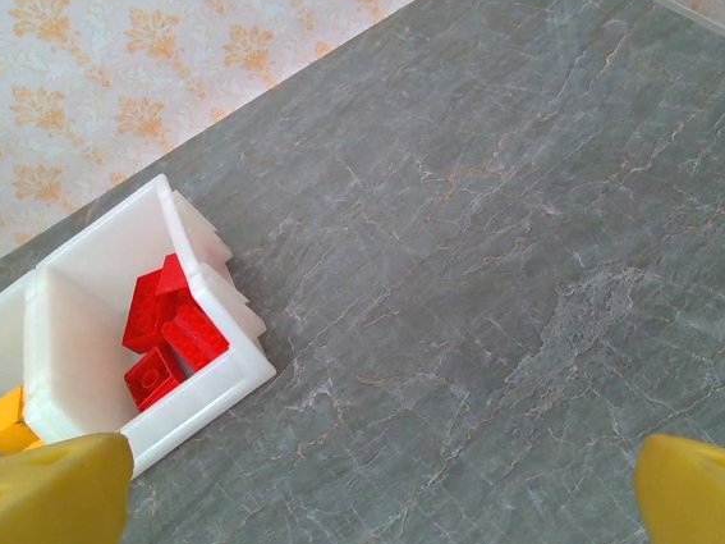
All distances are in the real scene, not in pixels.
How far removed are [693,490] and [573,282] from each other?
0.220 m

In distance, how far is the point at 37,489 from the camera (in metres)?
0.072

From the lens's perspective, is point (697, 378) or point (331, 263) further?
point (331, 263)

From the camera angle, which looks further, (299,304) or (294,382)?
(299,304)

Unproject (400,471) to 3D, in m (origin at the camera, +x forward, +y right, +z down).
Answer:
(0.267, 0.021, 0.107)

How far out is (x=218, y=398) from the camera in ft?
1.051

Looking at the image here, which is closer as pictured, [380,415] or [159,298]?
[380,415]

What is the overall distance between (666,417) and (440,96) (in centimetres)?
30.3

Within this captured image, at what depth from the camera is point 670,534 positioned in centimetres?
8.1

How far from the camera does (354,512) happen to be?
266mm

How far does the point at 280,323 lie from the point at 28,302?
180mm

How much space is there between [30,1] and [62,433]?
398mm

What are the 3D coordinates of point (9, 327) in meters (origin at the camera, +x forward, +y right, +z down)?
(0.389, -0.269, 0.042)

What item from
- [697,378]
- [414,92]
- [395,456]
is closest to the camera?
[697,378]

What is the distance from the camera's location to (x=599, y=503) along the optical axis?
0.220 meters

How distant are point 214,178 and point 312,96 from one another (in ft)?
0.422

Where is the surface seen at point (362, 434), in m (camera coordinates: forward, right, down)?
(0.288, 0.000, 0.093)

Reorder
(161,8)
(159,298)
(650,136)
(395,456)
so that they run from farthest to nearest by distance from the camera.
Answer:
(161,8) > (159,298) > (650,136) > (395,456)

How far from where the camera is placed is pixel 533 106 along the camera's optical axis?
0.370 m

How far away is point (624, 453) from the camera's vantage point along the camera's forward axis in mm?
226

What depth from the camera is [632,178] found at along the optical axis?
30.2 cm

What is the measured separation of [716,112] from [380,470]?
0.299m

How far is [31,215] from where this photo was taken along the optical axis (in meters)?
0.602
